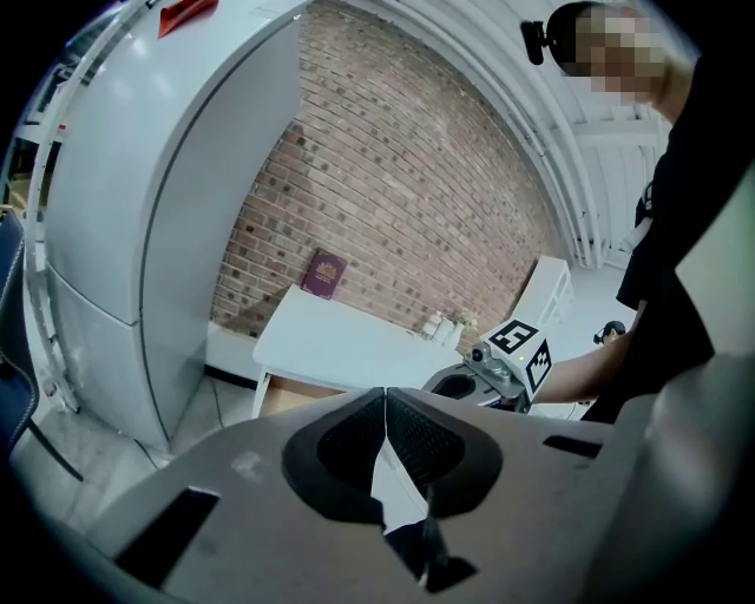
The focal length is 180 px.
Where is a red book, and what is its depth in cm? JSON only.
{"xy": [321, 274], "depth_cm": 82.8}
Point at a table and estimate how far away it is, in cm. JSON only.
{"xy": [343, 342], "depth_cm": 59.9}
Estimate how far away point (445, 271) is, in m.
1.124
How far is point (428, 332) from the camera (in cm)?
112.9
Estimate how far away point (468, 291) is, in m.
1.260
